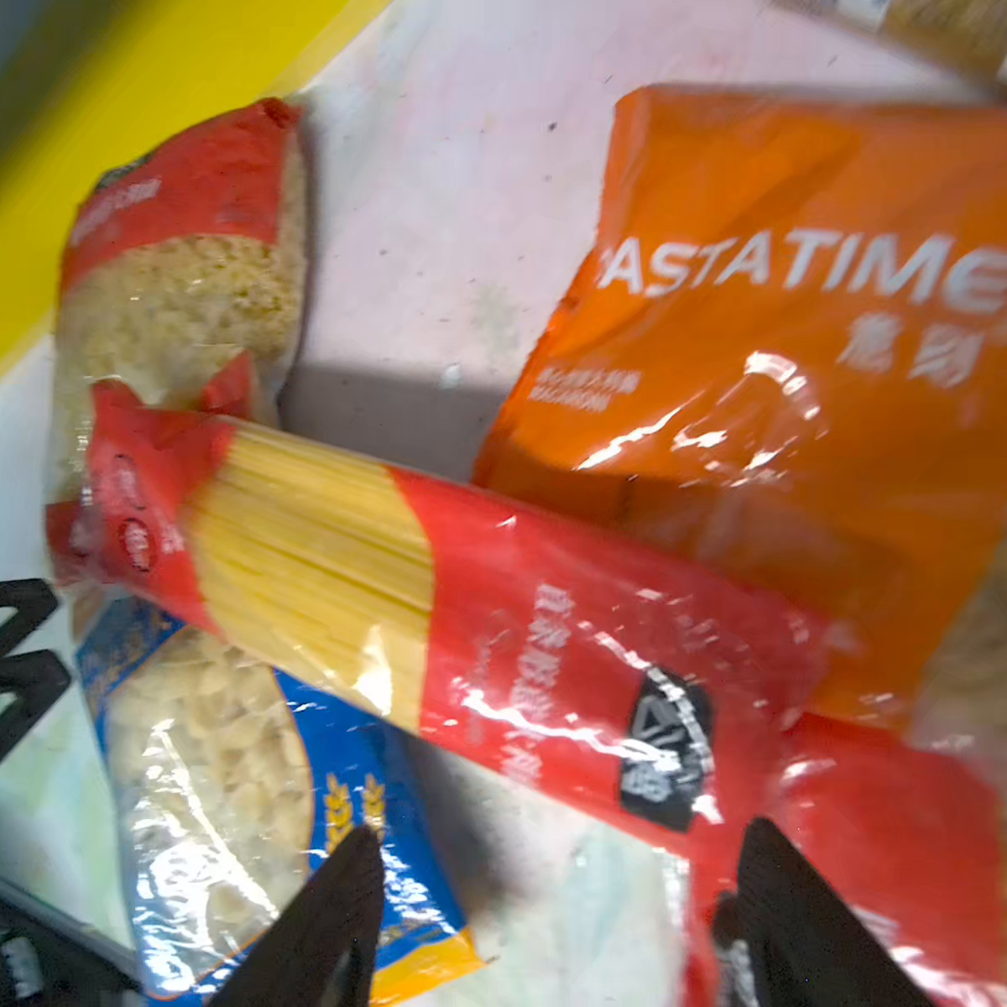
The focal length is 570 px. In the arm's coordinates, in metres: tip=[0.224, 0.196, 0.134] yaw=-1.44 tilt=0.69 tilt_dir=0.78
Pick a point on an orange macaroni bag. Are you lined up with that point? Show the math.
Orange macaroni bag: at (786, 400)
Spot straight below the gripper: (640, 754)
Gap right in the picture ≈ 0.034 m
Gap up in the picture ≈ 0.085 m
Picture right, in the arm's axes = (cos(yaw), sin(yaw)) = (cos(-1.44), sin(-1.44)) = (0.130, -0.991)
Picture up, in the arm's axes = (-sin(yaw), cos(yaw)) = (0.991, 0.130)
Move = gap right * picture right + gap up * picture up = 0.034 * (0.130, -0.991) + 0.085 * (0.991, 0.130) = (0.089, -0.023) m
Goal = tip + move = (0.224, 0.196) + (0.089, -0.023) = (0.313, 0.173) m
Length of the move = sqrt(0.089^2 + (-0.023)^2) = 0.092 m
Lined up (within 0.02 m)? 0.092 >= 0.02, so no
